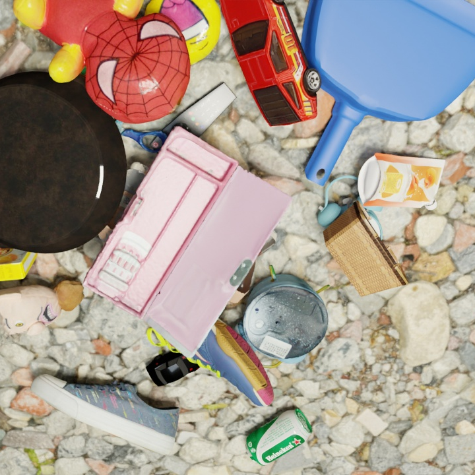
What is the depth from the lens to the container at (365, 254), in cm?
77.4
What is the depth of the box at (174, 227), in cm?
74.1
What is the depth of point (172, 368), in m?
0.888
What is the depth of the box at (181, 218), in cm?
79.9
